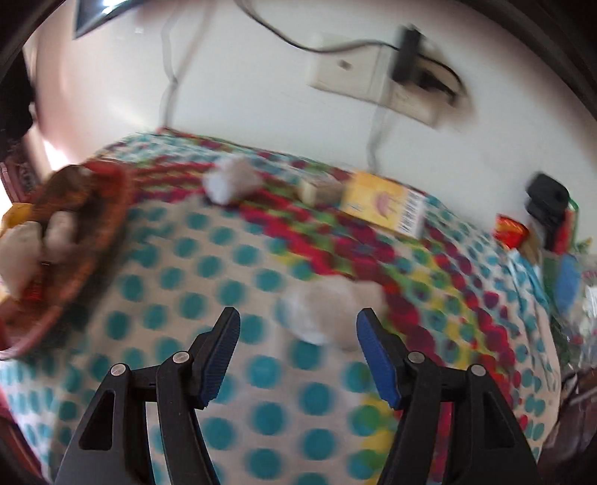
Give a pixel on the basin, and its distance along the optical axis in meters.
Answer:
[108,209], 0.227 meters

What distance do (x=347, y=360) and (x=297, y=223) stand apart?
0.15m

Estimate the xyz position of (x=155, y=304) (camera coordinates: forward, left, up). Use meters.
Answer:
(0.167, 0.122, -0.043)

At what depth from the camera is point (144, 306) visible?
163mm

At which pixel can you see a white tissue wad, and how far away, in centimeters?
(328, 306), 16.8 centimeters

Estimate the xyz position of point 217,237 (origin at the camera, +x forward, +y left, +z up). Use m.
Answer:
(0.224, 0.081, 0.018)

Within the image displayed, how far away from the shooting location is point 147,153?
325 millimetres

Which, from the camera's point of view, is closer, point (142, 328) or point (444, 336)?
point (142, 328)

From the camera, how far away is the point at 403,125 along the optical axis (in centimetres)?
26.6

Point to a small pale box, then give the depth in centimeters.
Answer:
(316, 190), 25.8 centimeters

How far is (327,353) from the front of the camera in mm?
167

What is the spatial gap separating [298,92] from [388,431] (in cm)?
40.7

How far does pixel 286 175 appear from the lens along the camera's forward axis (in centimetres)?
31.0

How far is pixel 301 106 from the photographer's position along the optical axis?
0.962ft

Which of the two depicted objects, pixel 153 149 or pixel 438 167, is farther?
pixel 153 149

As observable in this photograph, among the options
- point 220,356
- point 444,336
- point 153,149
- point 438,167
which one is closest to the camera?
point 220,356

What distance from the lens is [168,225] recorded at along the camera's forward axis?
223 millimetres

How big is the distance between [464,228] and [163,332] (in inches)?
16.72

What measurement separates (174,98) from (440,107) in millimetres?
458

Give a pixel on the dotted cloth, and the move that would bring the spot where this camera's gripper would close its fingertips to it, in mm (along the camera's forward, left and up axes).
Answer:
[224, 261], offset (78, 69, 30)

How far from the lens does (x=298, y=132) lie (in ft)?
1.07
